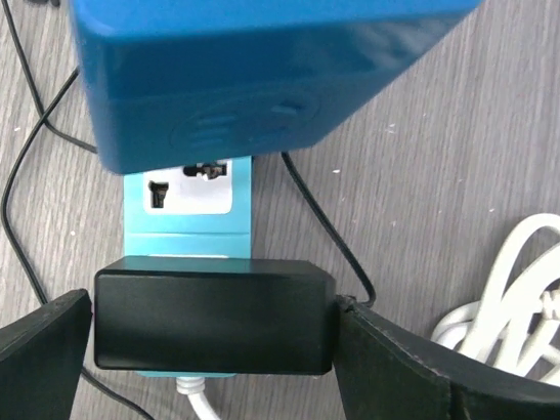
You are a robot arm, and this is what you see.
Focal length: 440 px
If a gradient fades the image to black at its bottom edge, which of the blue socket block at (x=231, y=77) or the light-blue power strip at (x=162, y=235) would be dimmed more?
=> The light-blue power strip
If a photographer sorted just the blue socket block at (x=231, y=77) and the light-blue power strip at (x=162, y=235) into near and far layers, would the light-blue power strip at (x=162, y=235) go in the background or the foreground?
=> The background
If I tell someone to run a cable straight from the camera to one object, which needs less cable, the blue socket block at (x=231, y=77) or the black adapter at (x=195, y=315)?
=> The blue socket block
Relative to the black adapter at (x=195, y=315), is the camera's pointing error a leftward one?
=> No
